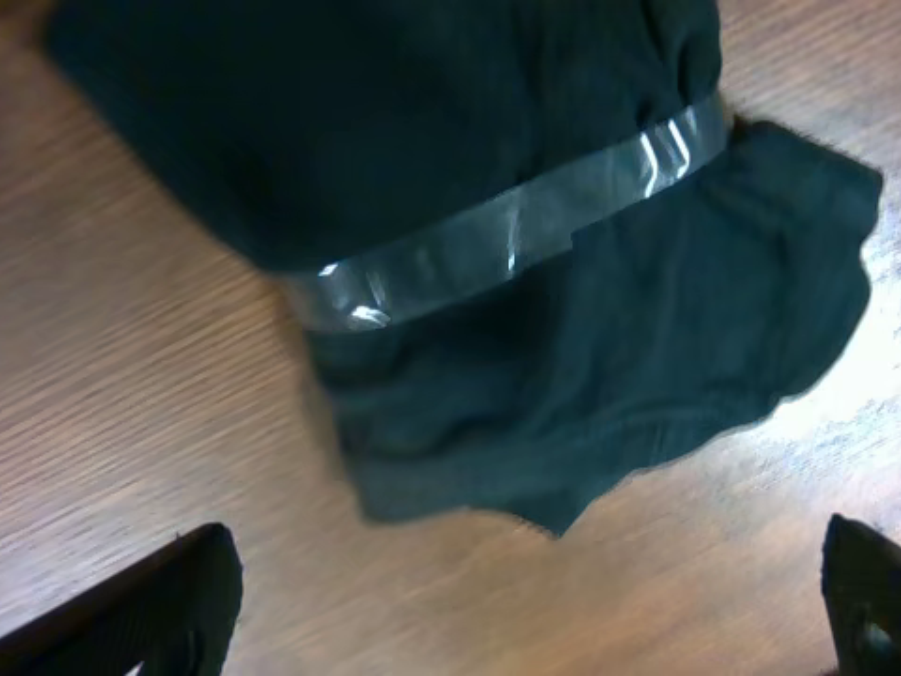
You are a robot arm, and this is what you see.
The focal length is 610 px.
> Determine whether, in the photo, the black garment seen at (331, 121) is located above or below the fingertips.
above
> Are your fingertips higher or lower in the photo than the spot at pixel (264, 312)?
lower
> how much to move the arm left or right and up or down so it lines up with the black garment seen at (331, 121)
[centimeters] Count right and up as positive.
(-3.4, +6.0)
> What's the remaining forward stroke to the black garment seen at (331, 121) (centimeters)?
5.1
